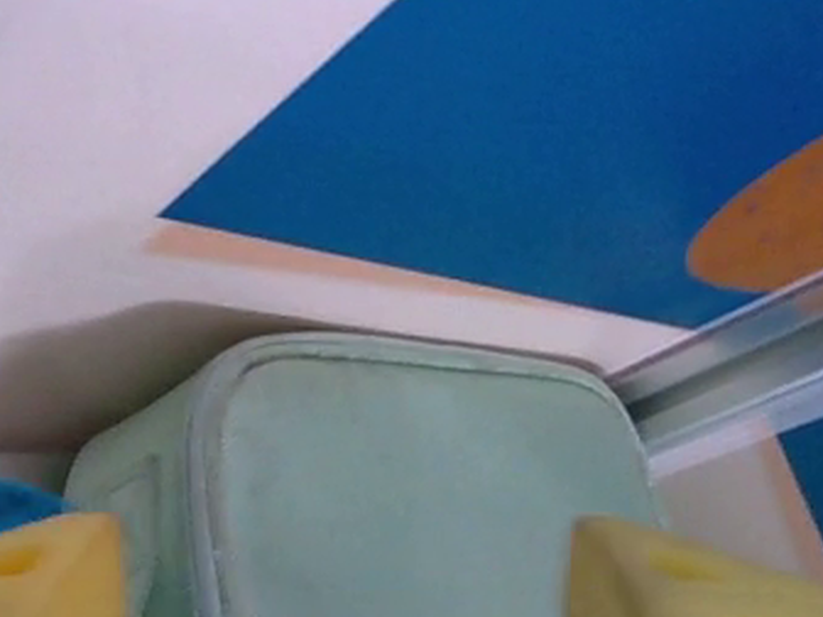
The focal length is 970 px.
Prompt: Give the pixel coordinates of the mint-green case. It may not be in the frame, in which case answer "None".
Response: column 385, row 564

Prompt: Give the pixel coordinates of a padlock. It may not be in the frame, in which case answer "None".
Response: None

